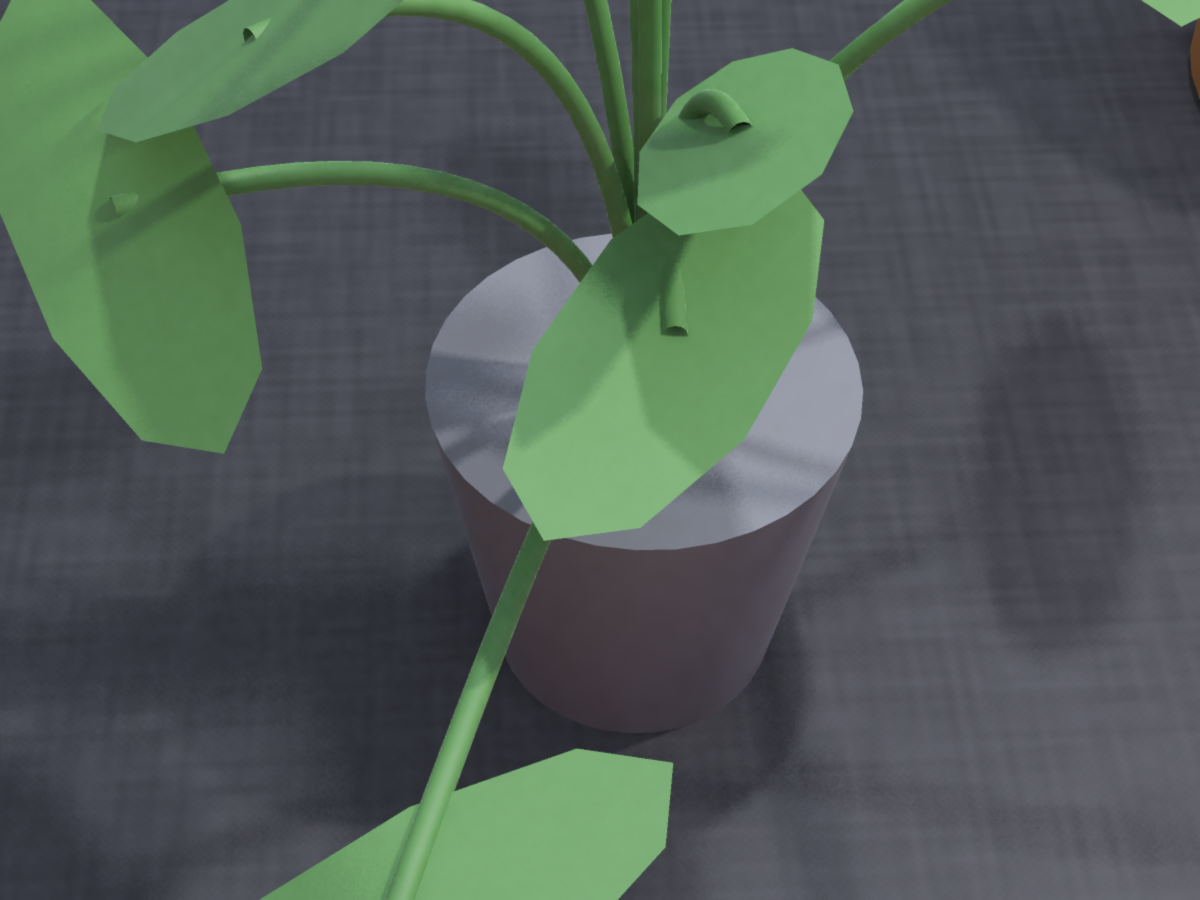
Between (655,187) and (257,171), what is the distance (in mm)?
68

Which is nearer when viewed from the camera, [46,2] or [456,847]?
[456,847]

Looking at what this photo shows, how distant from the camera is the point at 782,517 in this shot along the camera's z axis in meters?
0.42

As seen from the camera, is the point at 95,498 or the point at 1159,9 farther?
the point at 95,498

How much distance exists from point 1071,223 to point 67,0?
1.012 ft

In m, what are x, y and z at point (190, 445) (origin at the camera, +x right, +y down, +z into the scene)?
(-0.062, -0.001, 0.335)

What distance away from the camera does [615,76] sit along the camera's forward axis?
1.287 feet

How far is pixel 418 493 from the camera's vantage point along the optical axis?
524mm

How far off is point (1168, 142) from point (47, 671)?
334mm

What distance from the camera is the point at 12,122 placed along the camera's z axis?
36.5 cm

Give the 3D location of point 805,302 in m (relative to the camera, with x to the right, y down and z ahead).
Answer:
(0.033, -0.023, 0.351)

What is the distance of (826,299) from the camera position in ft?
1.87

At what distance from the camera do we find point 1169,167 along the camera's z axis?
0.61 metres

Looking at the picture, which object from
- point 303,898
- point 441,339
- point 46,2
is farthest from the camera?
point 441,339

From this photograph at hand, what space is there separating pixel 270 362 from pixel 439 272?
0.172ft

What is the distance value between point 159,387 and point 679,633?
140 millimetres

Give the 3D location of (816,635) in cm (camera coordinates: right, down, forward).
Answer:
(4.9, 4.2, 49.8)

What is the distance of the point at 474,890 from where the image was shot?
0.995ft

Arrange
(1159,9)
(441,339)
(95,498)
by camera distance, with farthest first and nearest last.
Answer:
(95,498) > (441,339) > (1159,9)

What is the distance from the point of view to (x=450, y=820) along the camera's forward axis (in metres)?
0.31

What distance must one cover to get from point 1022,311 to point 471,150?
6.13 inches

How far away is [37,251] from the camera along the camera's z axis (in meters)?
0.35
